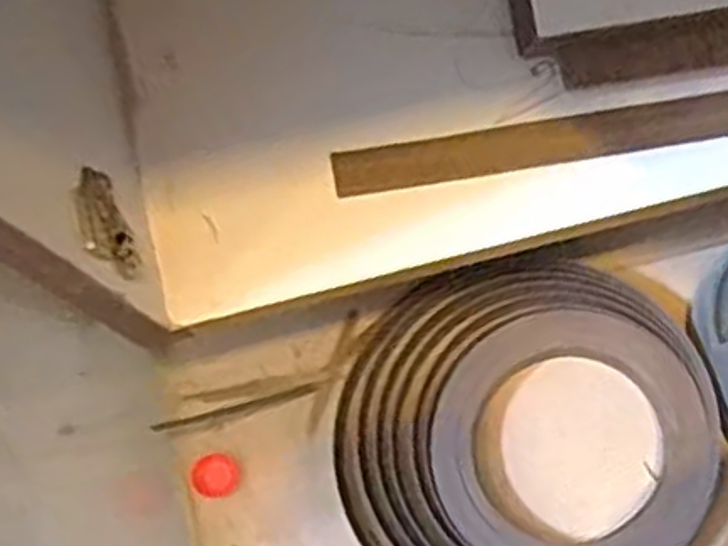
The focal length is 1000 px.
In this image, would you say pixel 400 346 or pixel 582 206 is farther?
pixel 400 346

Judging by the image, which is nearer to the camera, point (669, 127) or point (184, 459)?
point (669, 127)

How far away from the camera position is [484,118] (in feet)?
1.967

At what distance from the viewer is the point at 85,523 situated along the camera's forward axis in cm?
73.6

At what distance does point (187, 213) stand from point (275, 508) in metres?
0.213

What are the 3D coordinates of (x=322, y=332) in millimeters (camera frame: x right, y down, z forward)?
(-27, 42, 721)

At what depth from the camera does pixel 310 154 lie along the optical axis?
609 mm

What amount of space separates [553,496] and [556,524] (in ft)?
0.064

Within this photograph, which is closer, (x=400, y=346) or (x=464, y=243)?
(x=464, y=243)

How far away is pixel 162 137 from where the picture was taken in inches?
24.39

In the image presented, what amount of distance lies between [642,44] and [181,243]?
0.947 feet

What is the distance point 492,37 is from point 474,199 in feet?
0.346

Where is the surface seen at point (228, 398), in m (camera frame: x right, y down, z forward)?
(-0.090, 0.087, 0.713)

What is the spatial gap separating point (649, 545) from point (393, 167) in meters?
0.284

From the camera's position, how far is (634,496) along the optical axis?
2.114ft

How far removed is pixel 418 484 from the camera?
65.6cm

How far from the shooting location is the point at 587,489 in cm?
65.3

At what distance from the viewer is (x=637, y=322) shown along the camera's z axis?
0.647m

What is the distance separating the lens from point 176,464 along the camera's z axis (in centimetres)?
70.3

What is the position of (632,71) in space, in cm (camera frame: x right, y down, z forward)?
(15.9, -12.0, 58.7)

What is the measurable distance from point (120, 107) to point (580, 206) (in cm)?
26.9
